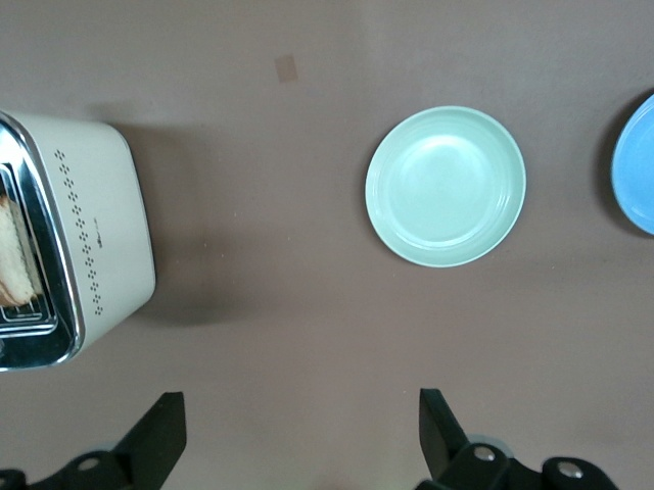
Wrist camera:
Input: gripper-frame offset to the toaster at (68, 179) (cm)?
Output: Move the gripper 24.2 cm left, 11.1 cm up and 22.4 cm forward.
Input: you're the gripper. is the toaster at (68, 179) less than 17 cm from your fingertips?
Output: No.
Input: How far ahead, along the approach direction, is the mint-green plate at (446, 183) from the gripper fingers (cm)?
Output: 35.6 cm from the fingertips.
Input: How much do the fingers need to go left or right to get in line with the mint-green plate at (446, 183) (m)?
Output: 0.158 m right or so.
